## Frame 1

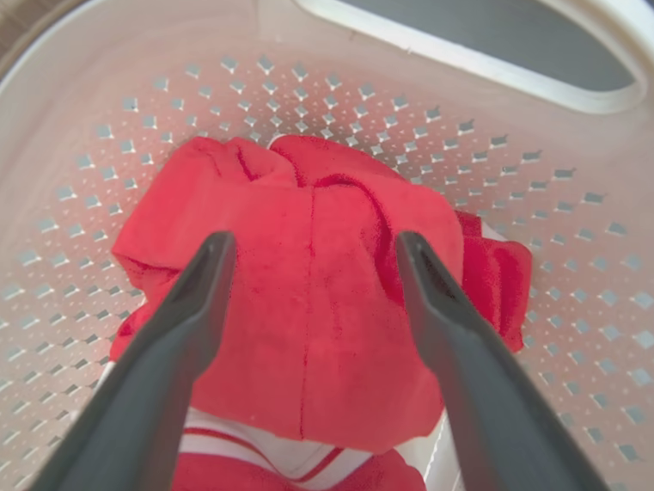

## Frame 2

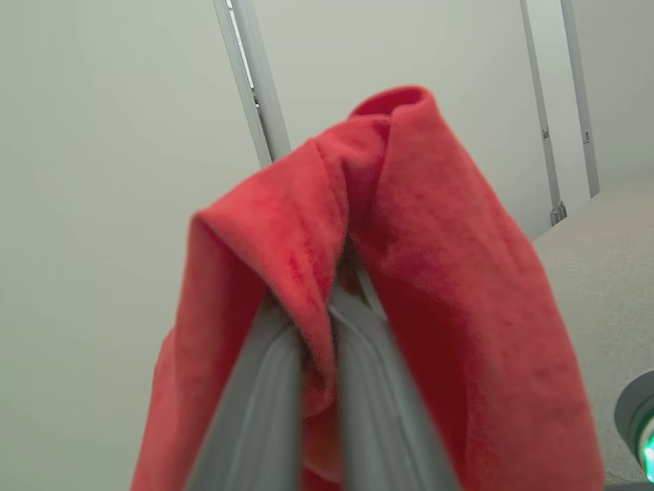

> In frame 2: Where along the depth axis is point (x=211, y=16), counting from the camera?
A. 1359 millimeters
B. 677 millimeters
B. 677 millimeters
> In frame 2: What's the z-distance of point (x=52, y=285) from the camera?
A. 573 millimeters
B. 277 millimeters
A. 573 millimeters
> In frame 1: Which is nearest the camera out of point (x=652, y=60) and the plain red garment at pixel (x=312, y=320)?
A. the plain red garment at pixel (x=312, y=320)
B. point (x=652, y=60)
B. point (x=652, y=60)
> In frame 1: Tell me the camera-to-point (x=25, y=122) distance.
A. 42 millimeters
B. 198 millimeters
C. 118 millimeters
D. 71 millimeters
C. 118 millimeters
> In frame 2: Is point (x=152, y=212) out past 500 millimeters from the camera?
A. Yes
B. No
A. Yes
